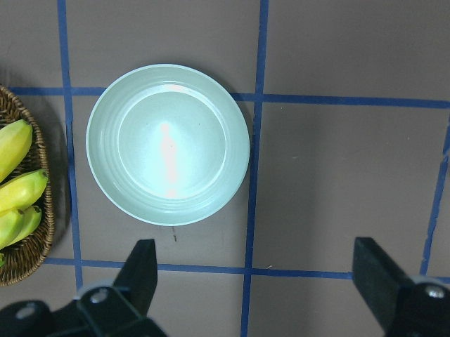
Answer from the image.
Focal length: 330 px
- Across and up/down, how far is the pale mint-green plate near (x=167, y=147) from where the TCP is pointing? Reply in plain English.
- Lining the jaws up with the pale mint-green plate near (x=167, y=147) requires a translation of 0.097 m left and 0.010 m up.
- The pale mint-green plate near (x=167, y=147): still ahead of the fingertips after they advance 0.4 m in the direction they face? Write 1 for yes and 0 for no.
- 0
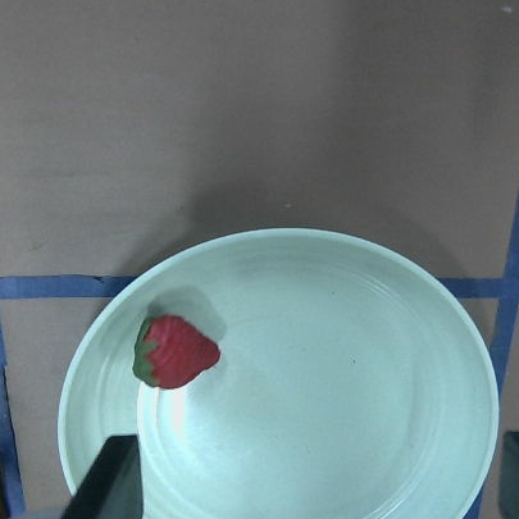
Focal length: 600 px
- The pale mint-green plate near (x=319, y=459): still ahead of the fingertips after they advance 0.08 m in the direction they face? Write 1 for yes and 0 for no.
- 1
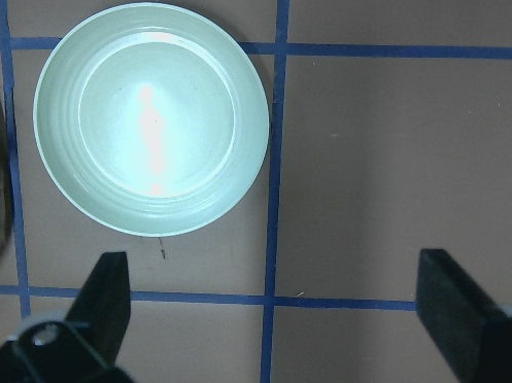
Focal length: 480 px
- The pale mint-green plate near (x=150, y=111): still ahead of the fingertips after they advance 0.1 m in the direction they face? Write 1 for yes and 0 for no.
- 1
